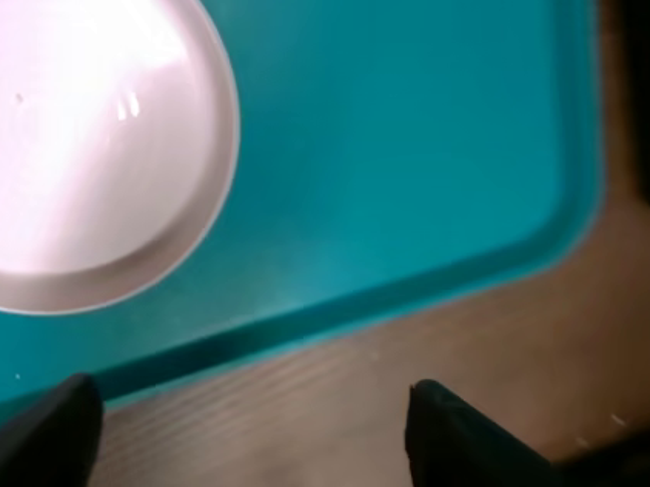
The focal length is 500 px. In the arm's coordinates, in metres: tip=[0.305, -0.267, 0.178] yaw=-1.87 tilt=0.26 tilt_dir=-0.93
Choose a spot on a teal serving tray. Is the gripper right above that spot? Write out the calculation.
Teal serving tray: at (416, 191)
Where the gripper would land: (201, 203)
Offset right in the picture ≈ 0.125 m
Offset up in the picture ≈ 0.005 m
Picture right, in the arm's axes = (cos(yaw), sin(yaw)) = (cos(-1.87), sin(-1.87)) = (-0.295, -0.956)
Picture up, in the arm's axes = (-sin(yaw), cos(yaw)) = (0.956, -0.295)
Move = offset right × picture right + offset up × picture up = 0.125 × (-0.295, -0.956) + 0.005 × (0.956, -0.295) = (-0.032, -0.121) m
Target = tip + move = (0.305, -0.267) + (-0.032, -0.121) = (0.273, -0.388) m
Length of the move = √((-0.032)² + (-0.121)²) = 0.125 m
Lined up (within 0.02 m)? 0.125 ≥ 0.02, so no
